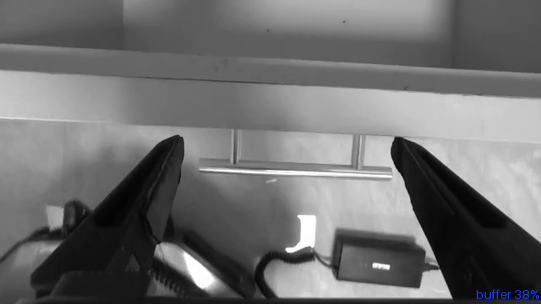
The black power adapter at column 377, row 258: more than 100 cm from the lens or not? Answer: nope
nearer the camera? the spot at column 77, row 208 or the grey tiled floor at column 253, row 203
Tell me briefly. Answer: Looks like the spot at column 77, row 208.
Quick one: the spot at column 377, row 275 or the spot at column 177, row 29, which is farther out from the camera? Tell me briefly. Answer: The spot at column 377, row 275, by depth.
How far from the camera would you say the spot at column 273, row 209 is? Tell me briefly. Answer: 66.5 cm or so.
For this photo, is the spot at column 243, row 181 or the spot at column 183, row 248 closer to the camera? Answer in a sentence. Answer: Pretty sure it's the spot at column 183, row 248.
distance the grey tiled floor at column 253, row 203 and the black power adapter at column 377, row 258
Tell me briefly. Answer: Estimated: 33.7 cm.
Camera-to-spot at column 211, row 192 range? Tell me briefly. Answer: Looks like 64.8 cm.
